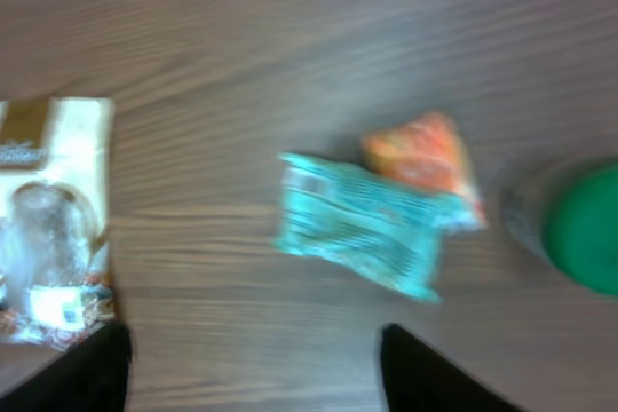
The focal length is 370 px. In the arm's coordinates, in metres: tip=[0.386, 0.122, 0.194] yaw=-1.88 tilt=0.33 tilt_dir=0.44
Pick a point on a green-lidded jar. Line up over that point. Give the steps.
Green-lidded jar: pixel (565, 205)
Spot straight below the gripper: (321, 208)
Error right in the image ≈ 0.121 m
Error up in the image ≈ 0.020 m
Image right, in the arm's axes = (cos(yaw), sin(yaw)) = (cos(-1.88), sin(-1.88)) = (-0.304, -0.953)
Image up, in the arm's axes = (-sin(yaw), cos(yaw)) = (0.953, -0.304)
Move = error right × image right + error up × image up = 0.121 × (-0.304, -0.953) + 0.020 × (0.953, -0.304) = (-0.018, -0.121) m
Goal = tip + move = (0.386, 0.122) + (-0.018, -0.121) = (0.368, 0.001) m
Length of the move = √((-0.018)² + (-0.121)²) = 0.122 m
Lined up already (within 0.02 m)? 0.122 ≥ 0.02, so no
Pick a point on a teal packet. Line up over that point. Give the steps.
Teal packet: pixel (362, 222)
Spot straight below the gripper: (321, 208)
Error right in the image ≈ 0.027 m
Error up in the image ≈ -0.007 m
Image right, in the arm's axes = (cos(yaw), sin(yaw)) = (cos(-1.88), sin(-1.88)) = (-0.304, -0.953)
Image up, in the arm's axes = (-sin(yaw), cos(yaw)) = (0.953, -0.304)
Move = error right × image right + error up × image up = 0.027 × (-0.304, -0.953) + (-0.007) × (0.953, -0.304) = (-0.015, -0.024) m
Goal = tip + move = (0.386, 0.122) + (-0.015, -0.024) = (0.371, 0.098) m
Length of the move = √((-0.015)² + (-0.024)²) = 0.028 m
Lined up already (within 0.02 m)? 0.028 ≥ 0.02, so no
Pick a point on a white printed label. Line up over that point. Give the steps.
White printed label: pixel (56, 308)
Spot straight below the gripper: (321, 208)
Error right in the image ≈ -0.229 m
Error up in the image ≈ -0.101 m
Image right, in the arm's axes = (cos(yaw), sin(yaw)) = (cos(-1.88), sin(-1.88)) = (-0.304, -0.953)
Image up, in the arm's axes = (-sin(yaw), cos(yaw)) = (0.953, -0.304)
Move = error right × image right + error up × image up = -0.229 × (-0.304, -0.953) + (-0.101) × (0.953, -0.304) = (-0.027, 0.249) m
Goal = tip + move = (0.386, 0.122) + (-0.027, 0.249) = (0.359, 0.371) m
Length of the move = √((-0.027)² + 0.249²) = 0.250 m
Lined up already (within 0.02 m)? 0.250 ≥ 0.02, so no
